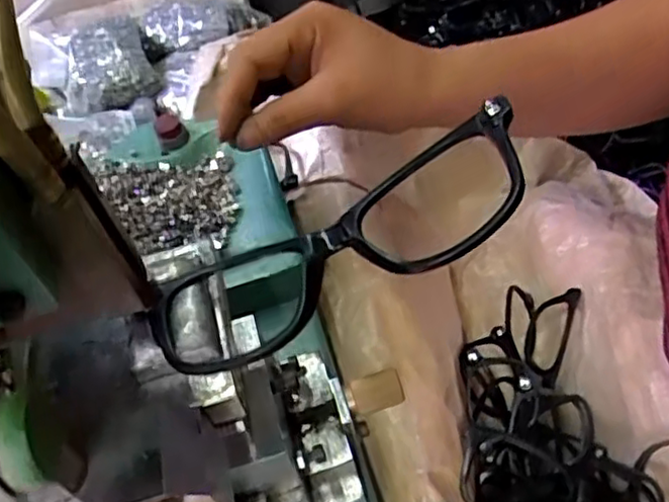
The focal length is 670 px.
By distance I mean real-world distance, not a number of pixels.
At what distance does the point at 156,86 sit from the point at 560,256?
1.239ft

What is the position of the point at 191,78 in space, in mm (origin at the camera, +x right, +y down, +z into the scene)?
(-124, -149, 584)

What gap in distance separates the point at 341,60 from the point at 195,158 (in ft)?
0.496

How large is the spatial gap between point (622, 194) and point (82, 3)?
61.5cm

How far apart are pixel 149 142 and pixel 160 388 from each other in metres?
0.291

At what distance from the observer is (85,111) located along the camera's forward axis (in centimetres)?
59.1

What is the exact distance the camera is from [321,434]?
0.328 metres

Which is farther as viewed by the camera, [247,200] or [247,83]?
[247,200]

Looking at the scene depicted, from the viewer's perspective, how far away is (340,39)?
1.188 feet

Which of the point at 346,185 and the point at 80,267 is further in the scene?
the point at 346,185

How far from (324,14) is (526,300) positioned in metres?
0.289

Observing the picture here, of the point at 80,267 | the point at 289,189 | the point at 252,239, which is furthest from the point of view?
the point at 289,189

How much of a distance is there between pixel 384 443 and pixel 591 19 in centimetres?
29.0

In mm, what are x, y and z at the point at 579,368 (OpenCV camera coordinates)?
(170, 82, 468)

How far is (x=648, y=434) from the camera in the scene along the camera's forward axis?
400 millimetres

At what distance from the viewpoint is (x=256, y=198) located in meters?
0.436

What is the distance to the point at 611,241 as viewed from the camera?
1.630 ft

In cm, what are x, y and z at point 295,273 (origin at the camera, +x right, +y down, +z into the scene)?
(-2.2, 1.3, 38.9)

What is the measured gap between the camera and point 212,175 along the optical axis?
17.99 inches

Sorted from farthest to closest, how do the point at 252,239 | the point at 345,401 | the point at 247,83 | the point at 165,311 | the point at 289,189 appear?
1. the point at 289,189
2. the point at 252,239
3. the point at 247,83
4. the point at 345,401
5. the point at 165,311

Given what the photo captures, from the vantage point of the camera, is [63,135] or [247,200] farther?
[63,135]

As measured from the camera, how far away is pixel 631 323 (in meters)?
0.435

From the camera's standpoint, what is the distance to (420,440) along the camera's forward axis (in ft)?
1.224
